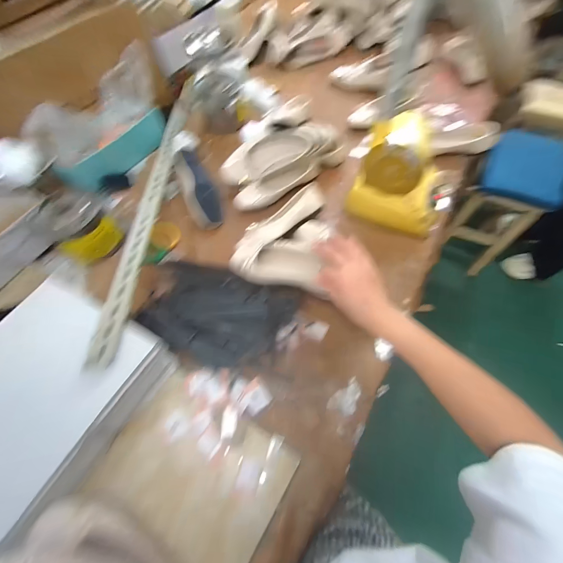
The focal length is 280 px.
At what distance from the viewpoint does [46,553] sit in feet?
1.14

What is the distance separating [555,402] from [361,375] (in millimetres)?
1623

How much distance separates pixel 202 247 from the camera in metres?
0.71

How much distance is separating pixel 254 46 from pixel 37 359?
1171 mm

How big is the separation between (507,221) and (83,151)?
1676 mm

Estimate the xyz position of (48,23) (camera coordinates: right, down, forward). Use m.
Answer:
(-0.547, -0.604, 0.663)

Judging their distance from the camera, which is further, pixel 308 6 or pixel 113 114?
pixel 308 6

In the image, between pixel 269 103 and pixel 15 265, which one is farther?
pixel 269 103

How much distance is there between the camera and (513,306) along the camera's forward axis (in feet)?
4.64

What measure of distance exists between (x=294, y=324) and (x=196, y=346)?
0.20m

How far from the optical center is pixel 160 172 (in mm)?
719

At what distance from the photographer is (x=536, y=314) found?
1456mm

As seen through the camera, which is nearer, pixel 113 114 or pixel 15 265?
pixel 15 265

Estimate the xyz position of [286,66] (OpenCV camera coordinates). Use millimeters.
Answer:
(18, -803, 1055)

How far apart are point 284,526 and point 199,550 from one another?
0.398ft

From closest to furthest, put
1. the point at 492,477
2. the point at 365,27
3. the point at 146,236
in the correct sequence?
the point at 492,477, the point at 146,236, the point at 365,27

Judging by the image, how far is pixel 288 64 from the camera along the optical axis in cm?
105.6

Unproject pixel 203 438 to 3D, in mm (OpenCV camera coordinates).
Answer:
(-130, 260, 469)

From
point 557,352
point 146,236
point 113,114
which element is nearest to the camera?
point 146,236

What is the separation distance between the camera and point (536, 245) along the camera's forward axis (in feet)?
4.48

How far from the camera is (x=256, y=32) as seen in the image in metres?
1.03

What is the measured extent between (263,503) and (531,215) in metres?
1.36

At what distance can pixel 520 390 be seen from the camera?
153.2 centimetres
